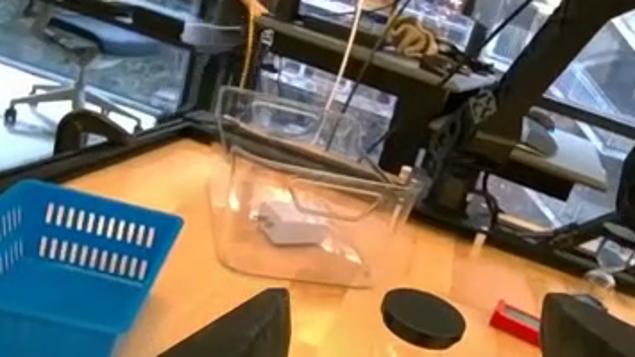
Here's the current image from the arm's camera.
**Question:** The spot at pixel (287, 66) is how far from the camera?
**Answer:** 1.331 metres

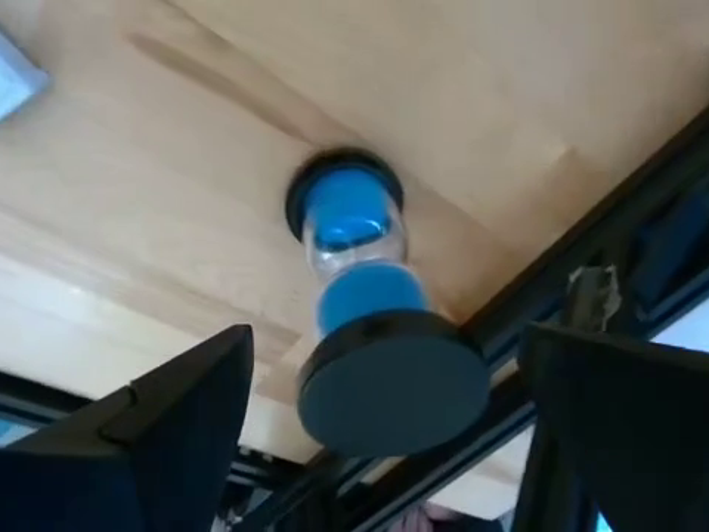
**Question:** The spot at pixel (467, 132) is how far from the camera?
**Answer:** 0.182 metres

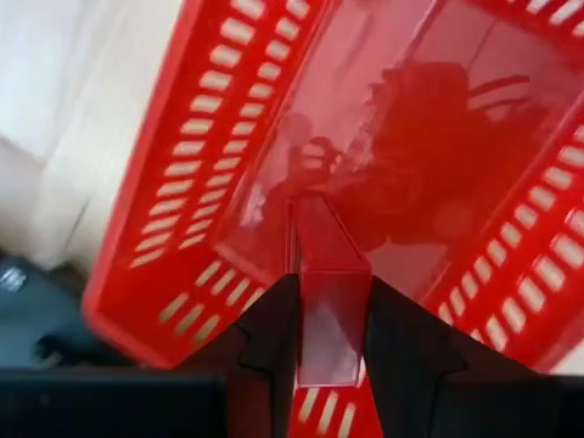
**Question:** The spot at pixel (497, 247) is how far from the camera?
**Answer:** 0.128 metres

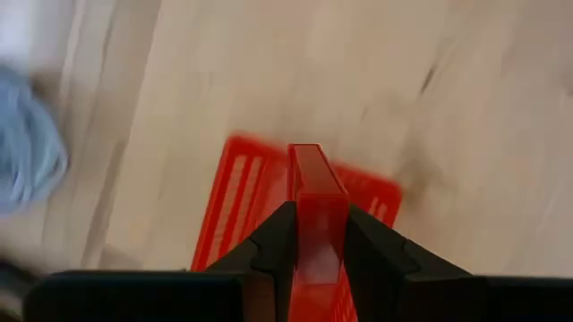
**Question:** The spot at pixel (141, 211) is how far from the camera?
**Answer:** 0.271 metres

